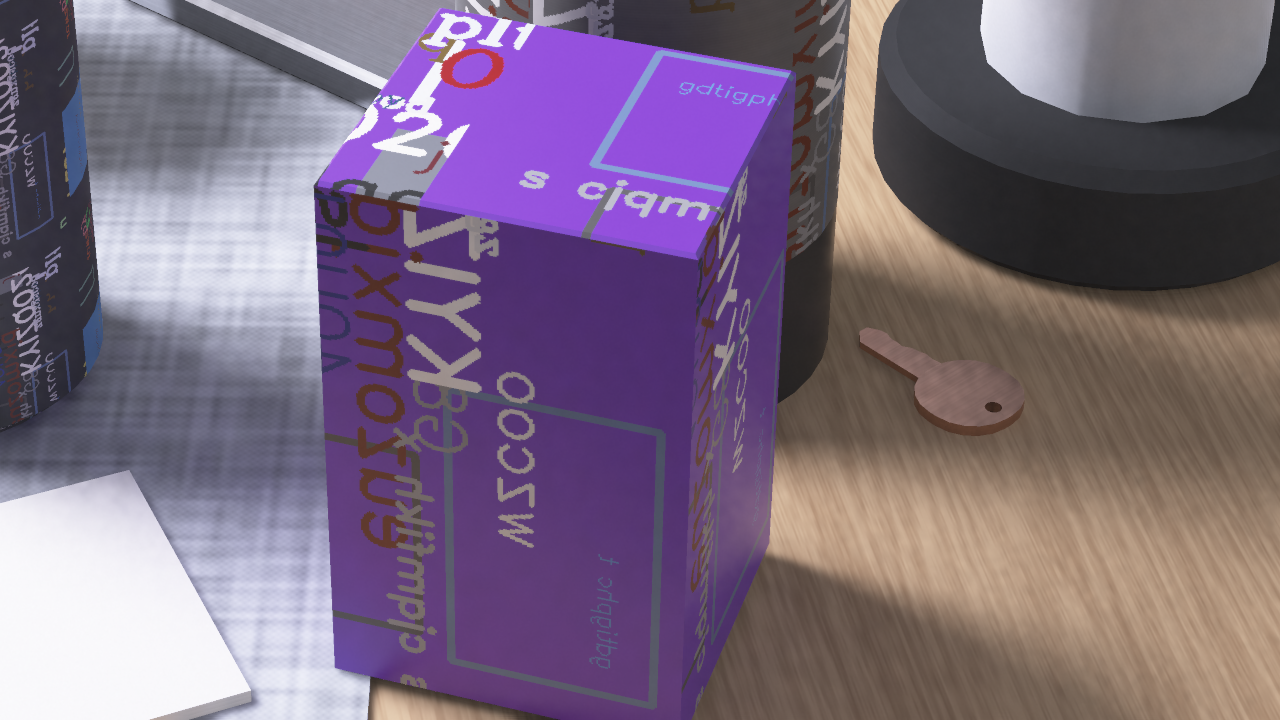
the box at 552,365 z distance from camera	63 centimetres.
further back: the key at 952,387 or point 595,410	The key at 952,387.
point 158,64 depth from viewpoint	89 centimetres.
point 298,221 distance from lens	83 centimetres.
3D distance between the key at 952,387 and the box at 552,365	17 centimetres.
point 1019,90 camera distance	82 centimetres.
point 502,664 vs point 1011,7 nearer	Point 502,664.
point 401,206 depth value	62 centimetres.
